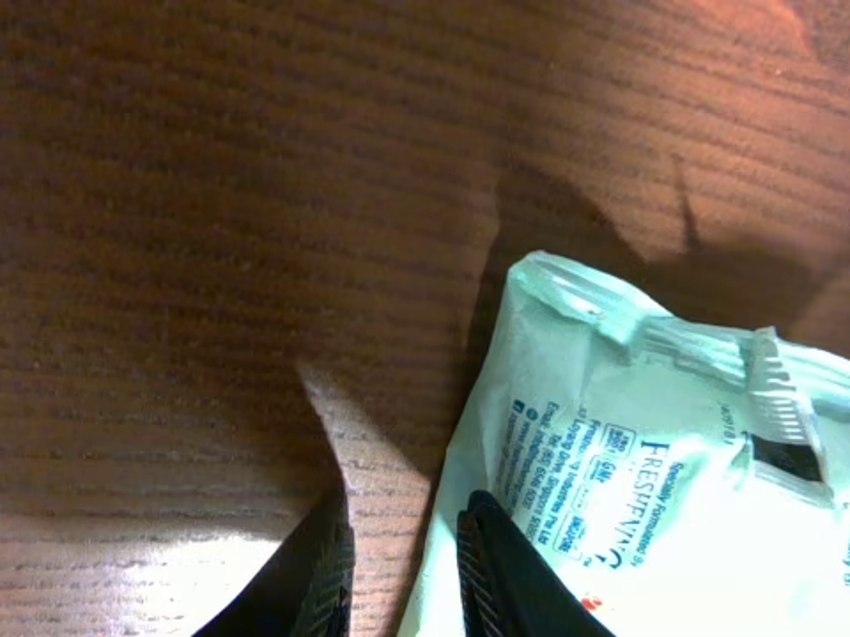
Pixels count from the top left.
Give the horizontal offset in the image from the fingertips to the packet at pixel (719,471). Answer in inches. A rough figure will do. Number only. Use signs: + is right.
2
